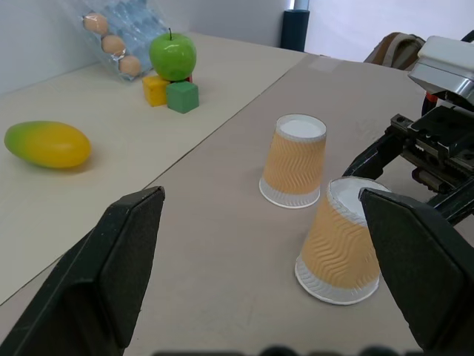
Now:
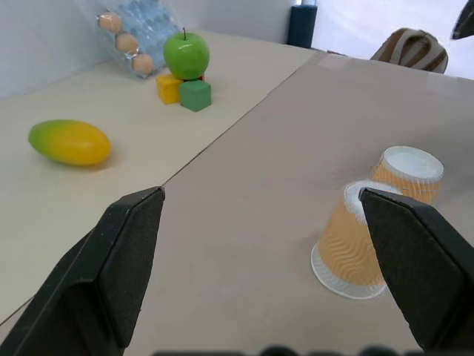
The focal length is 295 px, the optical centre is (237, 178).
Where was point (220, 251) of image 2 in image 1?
[200, 254]
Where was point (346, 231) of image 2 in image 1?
[328, 232]
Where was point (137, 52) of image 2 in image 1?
[124, 53]
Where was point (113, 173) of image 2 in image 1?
[94, 175]
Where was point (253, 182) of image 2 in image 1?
[238, 184]
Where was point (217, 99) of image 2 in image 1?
[205, 100]
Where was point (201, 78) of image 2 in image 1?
[188, 79]
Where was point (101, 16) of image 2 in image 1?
[86, 17]
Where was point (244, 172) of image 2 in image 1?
[229, 173]
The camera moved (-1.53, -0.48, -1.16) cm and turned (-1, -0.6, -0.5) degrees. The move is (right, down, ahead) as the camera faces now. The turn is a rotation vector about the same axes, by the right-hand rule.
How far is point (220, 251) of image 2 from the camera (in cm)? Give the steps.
Same point in image 1: (200, 254)
Lens distortion: small
With the camera's turn undone = (200, 254) rotated by (1, 0.6, 0.5) degrees = (203, 248)
Parallax in x = 203 - 220 = -17 px
Pixels from centre = 203 - 237 = -34 px
Depth = (focal length * move right - pixels from centre * move ahead) / parallax = (295 * (-1.53) - (-34) * (-1.16)) / (-17) = (-451.35 - 39.44) / (-17) = -490.79 / (-17) = 28.9 cm
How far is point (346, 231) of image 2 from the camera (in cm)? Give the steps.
Same point in image 1: (328, 232)
Lens distortion: small
With the camera's turn undone = (328, 232) rotated by (1, 0.6, 0.5) degrees = (331, 228)
Parallax in x = 331 - 346 = -15 px
Pixels from centre = 331 - 237 = 94 px
Depth = (focal length * move right - pixels from centre * move ahead) / parallax = (295 * (-1.53) - 94 * (-1.16)) / (-15) = (-451.35 - (-109.04)) / (-15) = -342.31 / (-15) = 22.8 cm
